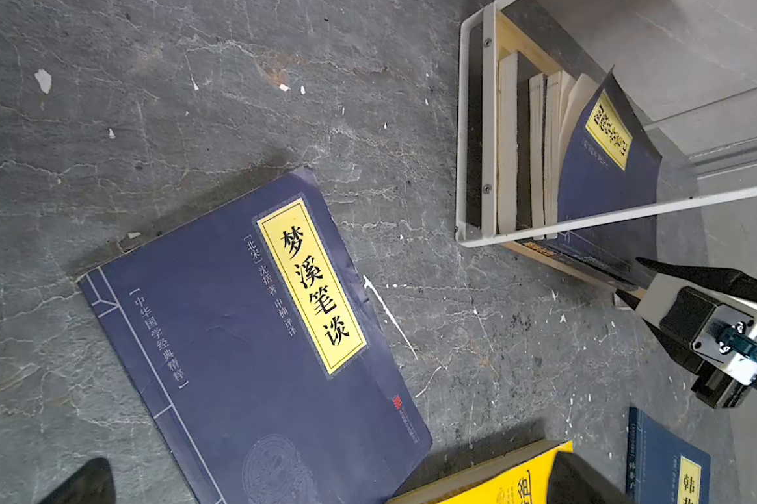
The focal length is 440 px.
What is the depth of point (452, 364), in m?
0.33
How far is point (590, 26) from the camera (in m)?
0.57
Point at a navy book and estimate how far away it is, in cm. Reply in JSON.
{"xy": [232, 309], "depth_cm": 22.6}
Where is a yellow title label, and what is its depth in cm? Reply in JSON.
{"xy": [692, 474], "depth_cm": 49.9}
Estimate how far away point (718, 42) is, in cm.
58.3
